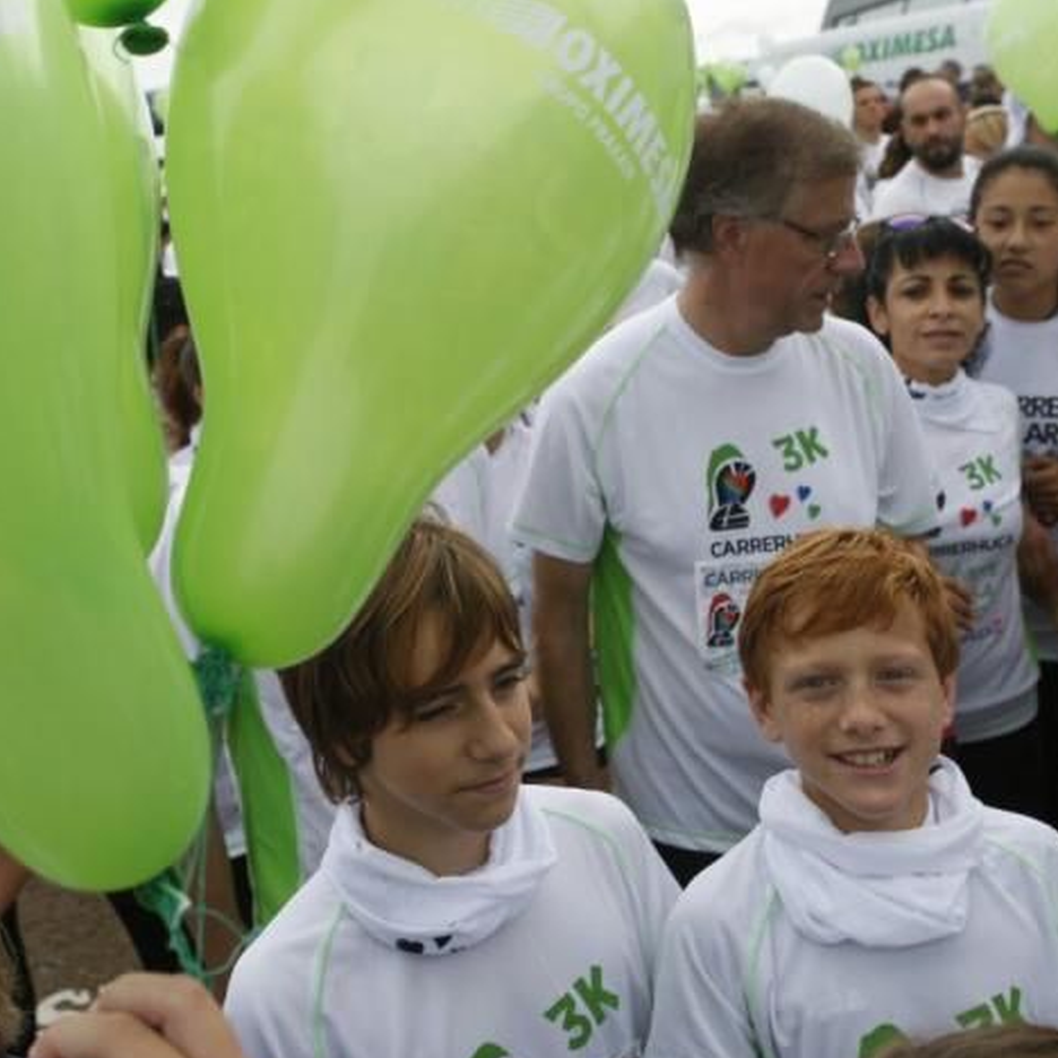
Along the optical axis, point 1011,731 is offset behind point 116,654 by 1.26 meters.
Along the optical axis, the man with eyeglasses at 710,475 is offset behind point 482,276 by 0.85 meters.
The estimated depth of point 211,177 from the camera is 1.20 meters.
